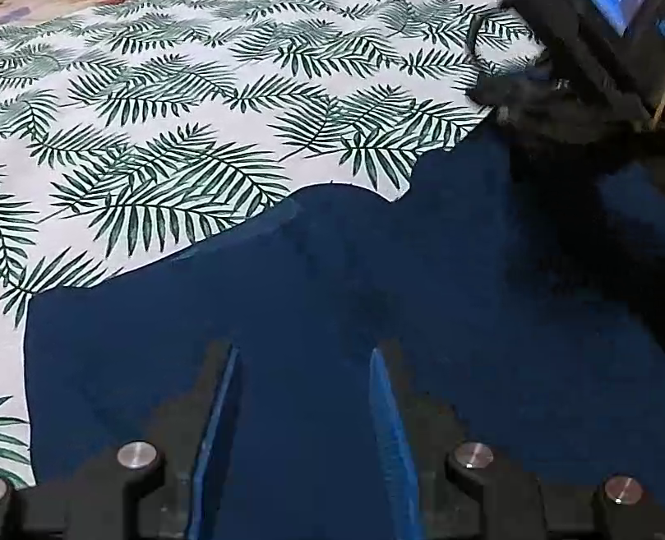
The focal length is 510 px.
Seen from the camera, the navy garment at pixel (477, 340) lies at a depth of 271 millimeters.
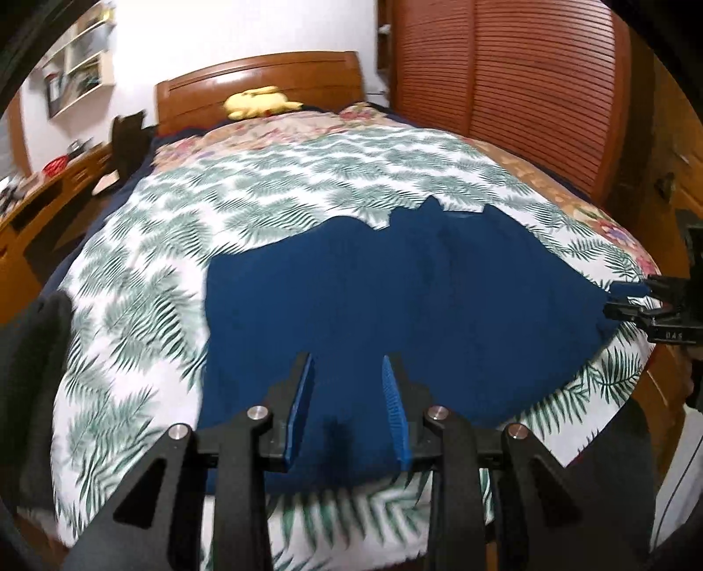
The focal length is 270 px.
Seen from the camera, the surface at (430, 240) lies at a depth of 388 millimeters.
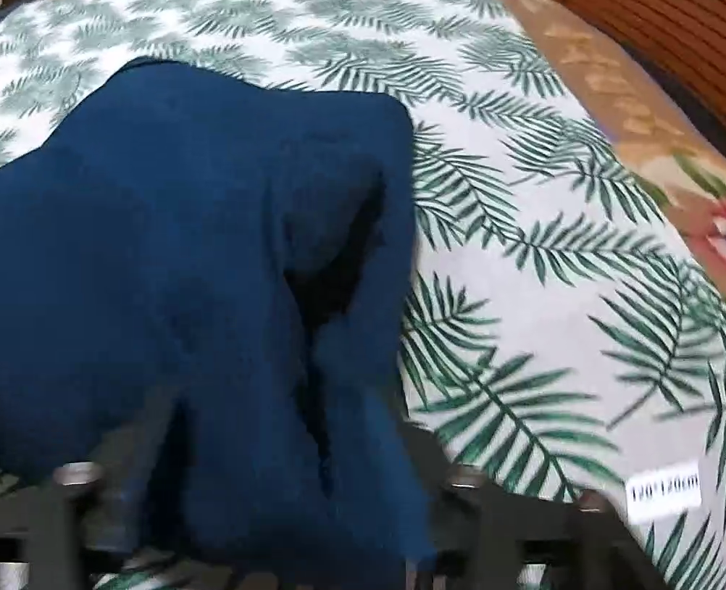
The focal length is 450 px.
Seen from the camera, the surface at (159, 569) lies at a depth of 117 millimeters.
